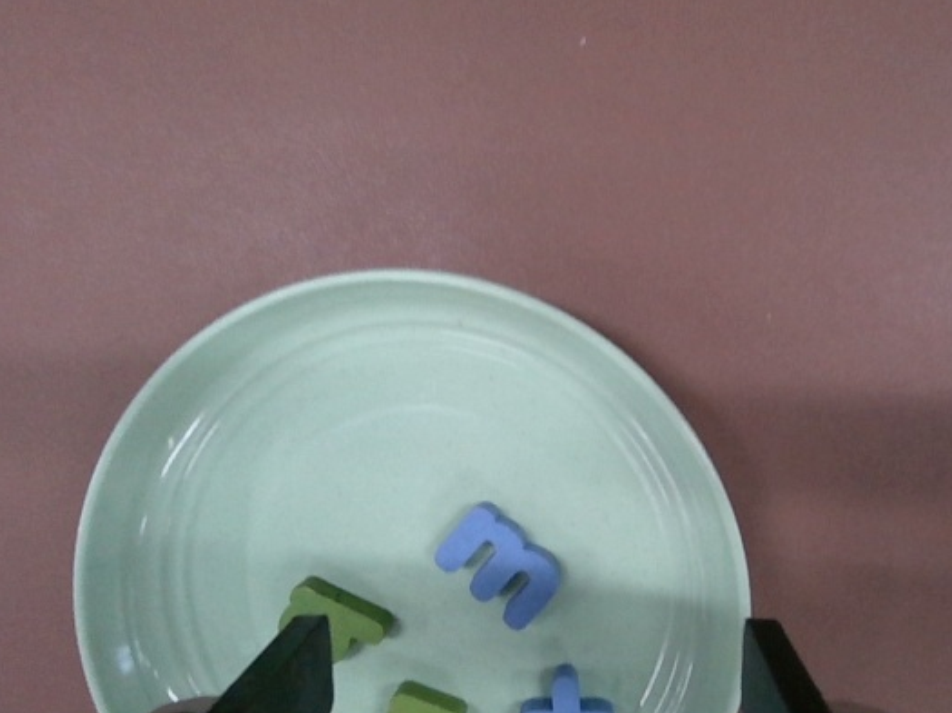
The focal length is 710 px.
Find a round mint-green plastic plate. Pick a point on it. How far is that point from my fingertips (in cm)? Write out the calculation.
Where the fingertips would meet: pixel (536, 658), depth ≈ 16.4 cm
Round mint-green plastic plate: pixel (323, 434), depth ≈ 22.3 cm
Forward = object depth − fingertip depth = 22.3 − 16.4 = 5.9 cm
Right of the fingertips ≈ -7.1 cm
Down from the fingertips ≈ -4.9 cm
Straight-line distance = √(forward² + right² + down²) = √(5.9² + (-7.1)² + (-4.9)²) = 10.5 cm
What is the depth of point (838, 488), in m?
0.22
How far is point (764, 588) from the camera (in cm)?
22.5
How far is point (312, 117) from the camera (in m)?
0.22
